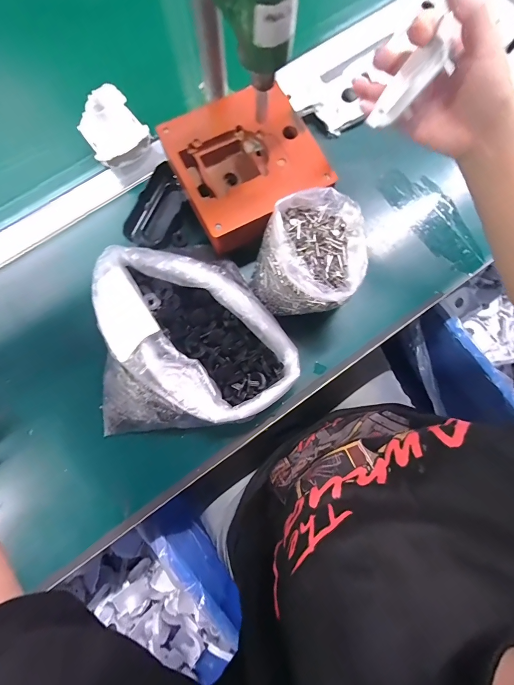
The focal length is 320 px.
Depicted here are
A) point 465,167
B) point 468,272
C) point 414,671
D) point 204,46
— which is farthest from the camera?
point 468,272

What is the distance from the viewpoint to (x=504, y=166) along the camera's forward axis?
0.926ft

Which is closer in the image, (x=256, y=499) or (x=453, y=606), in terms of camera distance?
(x=453, y=606)

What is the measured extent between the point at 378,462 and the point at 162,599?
0.673 metres

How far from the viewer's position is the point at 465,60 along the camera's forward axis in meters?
0.245

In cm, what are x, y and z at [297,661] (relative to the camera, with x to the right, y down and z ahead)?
(2.1, 16.6, 16.8)

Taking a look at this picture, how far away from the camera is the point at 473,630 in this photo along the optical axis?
0.164m

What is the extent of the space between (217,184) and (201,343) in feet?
0.597

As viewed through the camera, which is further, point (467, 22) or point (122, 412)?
point (122, 412)

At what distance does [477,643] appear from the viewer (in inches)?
6.29

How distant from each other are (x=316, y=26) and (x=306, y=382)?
2.205m

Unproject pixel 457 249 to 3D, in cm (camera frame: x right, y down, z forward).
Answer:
(25.5, -11.9, 41.0)

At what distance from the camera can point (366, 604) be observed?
0.184 m

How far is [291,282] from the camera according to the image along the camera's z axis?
0.306 metres

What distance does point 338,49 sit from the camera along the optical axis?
59.2cm

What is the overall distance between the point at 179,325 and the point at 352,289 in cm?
18.8

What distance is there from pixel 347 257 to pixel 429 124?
0.131 meters

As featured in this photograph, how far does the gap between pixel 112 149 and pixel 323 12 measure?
200.6 cm

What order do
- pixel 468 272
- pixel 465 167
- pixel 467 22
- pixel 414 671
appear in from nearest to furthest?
pixel 414 671
pixel 467 22
pixel 465 167
pixel 468 272

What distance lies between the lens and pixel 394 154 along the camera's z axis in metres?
0.426

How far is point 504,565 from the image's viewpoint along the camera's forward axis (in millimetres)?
175

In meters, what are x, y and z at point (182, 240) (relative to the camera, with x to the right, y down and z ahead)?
(-0.093, -0.126, 0.399)
